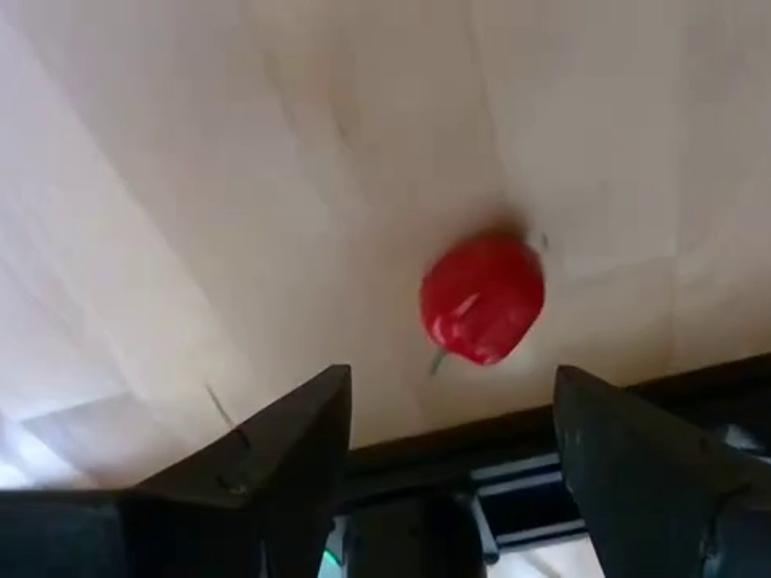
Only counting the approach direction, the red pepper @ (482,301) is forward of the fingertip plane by 0.03 m.
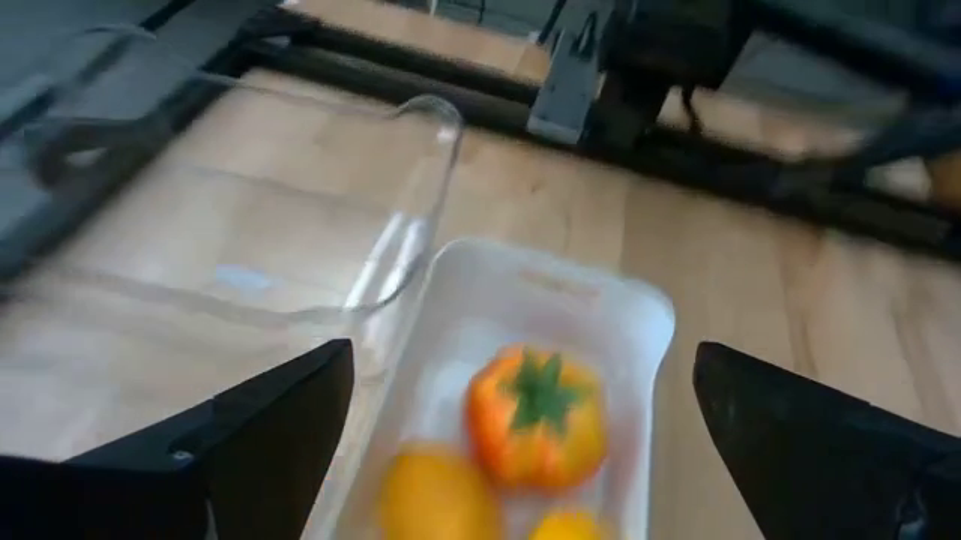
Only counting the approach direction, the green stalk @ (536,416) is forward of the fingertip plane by 0.11 m.
